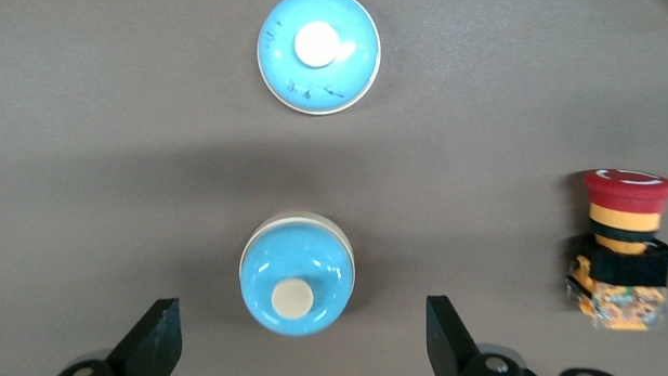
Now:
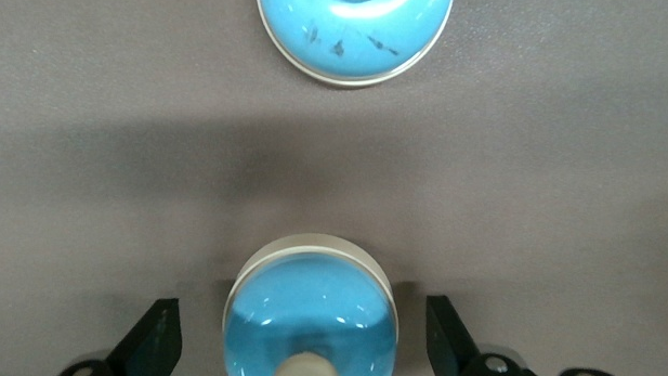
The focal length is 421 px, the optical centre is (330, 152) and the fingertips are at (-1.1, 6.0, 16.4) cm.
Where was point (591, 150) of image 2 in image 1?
[478, 151]
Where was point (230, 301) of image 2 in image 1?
[244, 254]
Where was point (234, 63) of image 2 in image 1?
[244, 100]
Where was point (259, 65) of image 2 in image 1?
[260, 101]
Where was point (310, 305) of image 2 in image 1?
[295, 253]
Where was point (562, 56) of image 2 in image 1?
[456, 91]
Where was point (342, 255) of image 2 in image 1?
[317, 223]
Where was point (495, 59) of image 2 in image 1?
[412, 94]
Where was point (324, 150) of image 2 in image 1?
[302, 156]
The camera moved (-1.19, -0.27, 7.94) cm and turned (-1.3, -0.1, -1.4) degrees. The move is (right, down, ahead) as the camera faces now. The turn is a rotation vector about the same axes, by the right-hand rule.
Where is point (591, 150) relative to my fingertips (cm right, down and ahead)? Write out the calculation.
Same point in image 1: (478, 151)
Lens distortion: small
Without the rotation = (478, 151) rotated by (1.3, 0.1, 1.4) degrees = (479, 145)
Shift in x = 479 - 591 = -112 px
Pixels from centre = 479 - 330 = 149 px
Depth = (focal length * move right - pixels from centre * move ahead) / shift = (421 * (-1.19) - 149 * 7.94) / (-112) = (-500.99 - 1183.06) / (-112) = -1684.05 / (-112) = 15.0 cm
Right of the camera = (x - centre x) * depth / focal length = (591 - 330) * 15.0 / 421 = 9.3 cm
Down from the camera = (y - centre y) * depth / focal length = (150 - 152) * 15.0 / 421 = -0.1 cm
From the fingertips = (right, down, depth) - fingertips = (9.3, -0.1, 15.0) - (-1.1, 6.0, 16.4) = (10.4, -6.1, -1.4) cm
If I closed now, would that point be between the fingertips? no
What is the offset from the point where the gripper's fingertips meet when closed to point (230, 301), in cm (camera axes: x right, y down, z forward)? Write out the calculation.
Same point in image 1: (244, 254)
Lens distortion: small
Without the rotation = (244, 254) rotated by (1.3, 0.1, 1.4) degrees = (243, 242)
Shift in y = 242 - 301 = -59 px
Pixels from centre = 242 - 152 = 90 px
Depth = (focal length * move down - pixels from centre * move ahead) / shift = (421 * (-0.27) - 90 * 7.94) / (-59) = (-113.67 - 714.6) / (-59) = -828.27 / (-59) = 14.0 cm
Right of the camera = (x - centre x) * depth / focal length = (230 - 330) * 14.0 / 421 = -3.3 cm
Down from the camera = (y - centre y) * depth / focal length = (301 - 152) * 14.0 / 421 = 5.0 cm
From the fingertips = (right, down, depth) - fingertips = (-3.3, 5.0, 14.0) - (-1.1, 6.0, 16.4) = (-2.2, -1.0, -2.4) cm
If I closed now, would that point be between the fingertips? maybe
